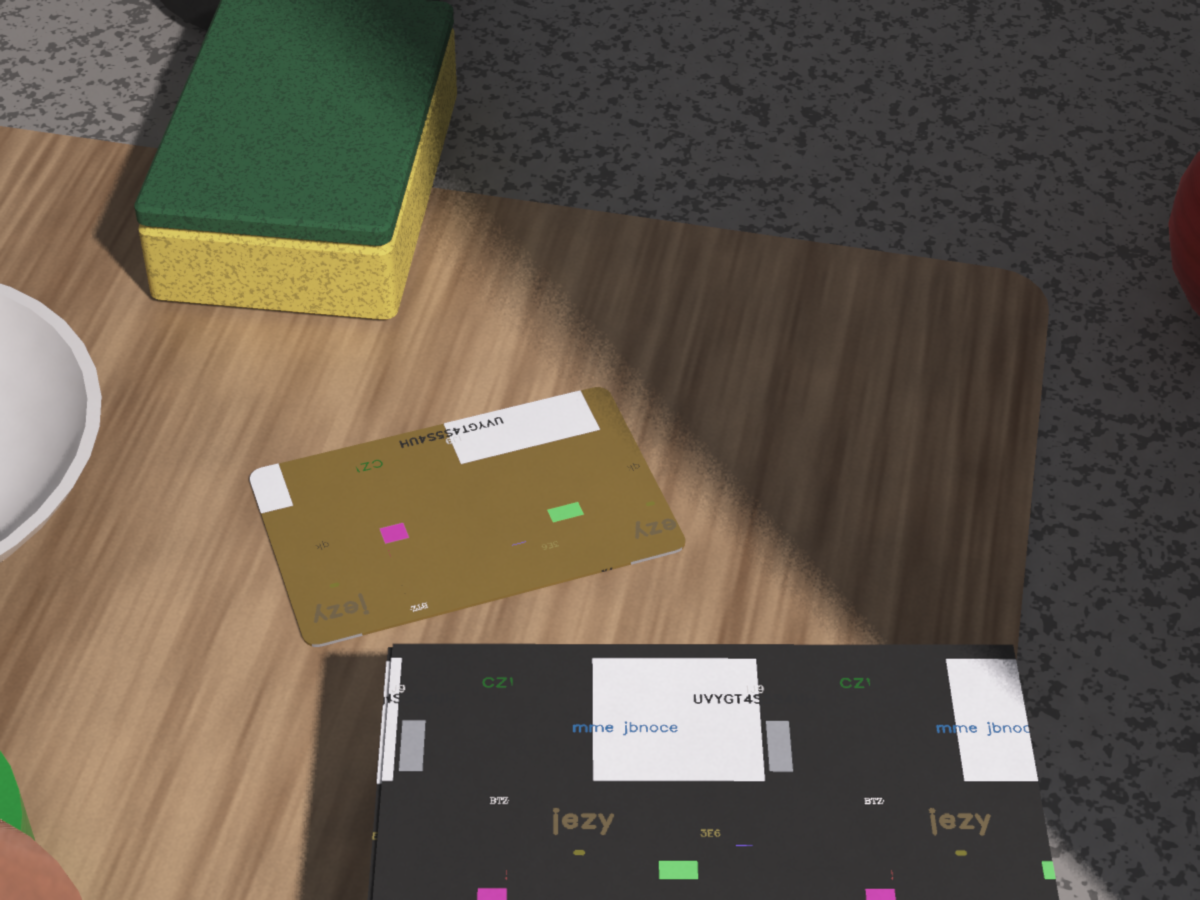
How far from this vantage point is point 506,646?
41.1 centimetres

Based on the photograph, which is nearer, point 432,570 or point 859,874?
point 859,874

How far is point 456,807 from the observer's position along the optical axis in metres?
0.385

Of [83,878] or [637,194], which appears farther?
[637,194]

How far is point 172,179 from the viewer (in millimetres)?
508

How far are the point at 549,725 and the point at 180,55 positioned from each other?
27.6cm

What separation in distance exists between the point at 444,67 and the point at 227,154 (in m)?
0.069

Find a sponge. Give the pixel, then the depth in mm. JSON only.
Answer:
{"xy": [301, 156], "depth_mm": 514}

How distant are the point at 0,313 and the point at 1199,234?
0.275 m

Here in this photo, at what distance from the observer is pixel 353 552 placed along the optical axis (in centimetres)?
46.5

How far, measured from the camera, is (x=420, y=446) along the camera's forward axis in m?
0.488

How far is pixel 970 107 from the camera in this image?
0.582 m

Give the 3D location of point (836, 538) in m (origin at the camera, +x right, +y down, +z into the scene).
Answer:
(0.052, 0.019, 0.471)

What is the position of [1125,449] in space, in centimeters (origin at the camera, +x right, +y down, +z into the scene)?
(12.1, 0.0, 49.2)

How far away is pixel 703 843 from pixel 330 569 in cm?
12.1

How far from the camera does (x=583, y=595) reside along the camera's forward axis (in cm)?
45.9

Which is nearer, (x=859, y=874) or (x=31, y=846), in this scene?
(x=31, y=846)

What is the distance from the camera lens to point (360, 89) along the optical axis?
533 millimetres
